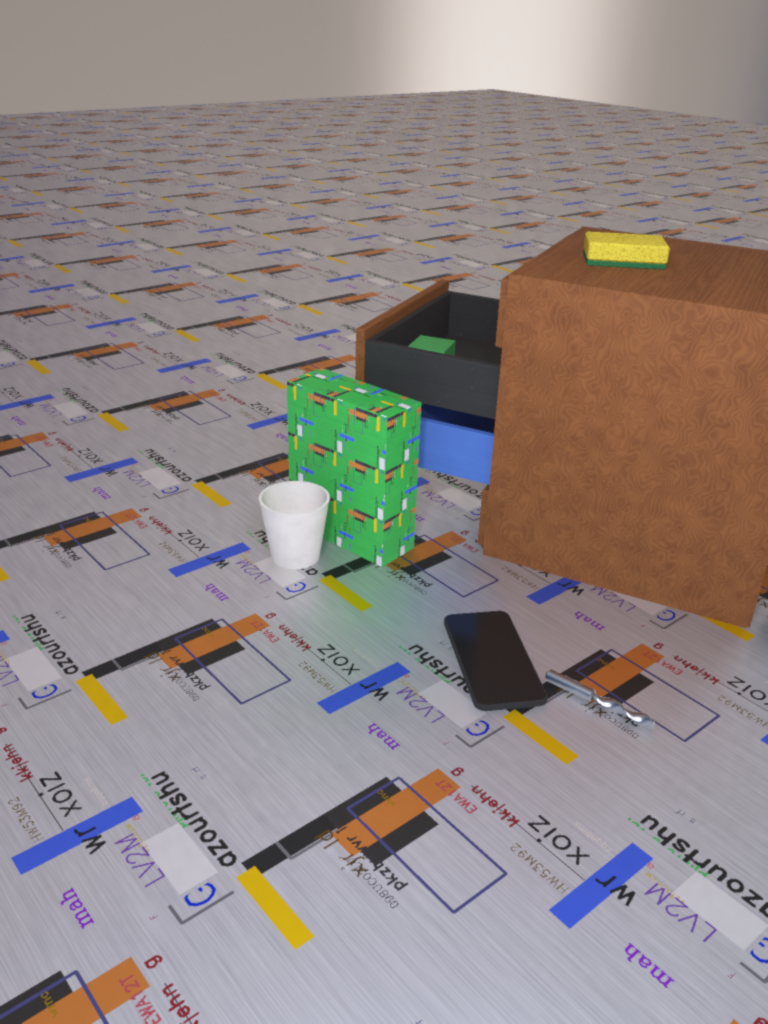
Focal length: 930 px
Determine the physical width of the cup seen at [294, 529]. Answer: 7.1 cm, roughly.
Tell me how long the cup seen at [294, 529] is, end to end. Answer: 10.9 cm.
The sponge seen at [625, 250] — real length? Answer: It's about 9.1 cm long.
